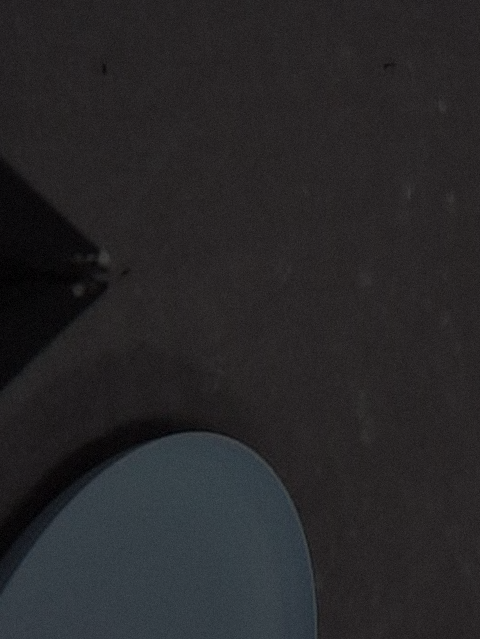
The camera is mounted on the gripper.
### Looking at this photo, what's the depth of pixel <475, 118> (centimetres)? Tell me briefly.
That's 61.1cm.

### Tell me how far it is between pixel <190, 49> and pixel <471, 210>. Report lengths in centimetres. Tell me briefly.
33.2cm

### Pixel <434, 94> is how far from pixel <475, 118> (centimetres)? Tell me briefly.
approx 7.9cm

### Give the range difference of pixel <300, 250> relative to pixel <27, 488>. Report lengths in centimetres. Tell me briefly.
Around 13.7cm deeper.

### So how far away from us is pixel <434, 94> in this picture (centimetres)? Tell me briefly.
I'd say 54.6cm.

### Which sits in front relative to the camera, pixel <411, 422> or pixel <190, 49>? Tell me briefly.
Pixel <190, 49>, by the look of it.

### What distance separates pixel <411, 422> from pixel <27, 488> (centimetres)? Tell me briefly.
The distance is about 30.9cm.

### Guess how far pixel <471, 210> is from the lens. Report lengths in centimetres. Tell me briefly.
Looks like 60.8cm.

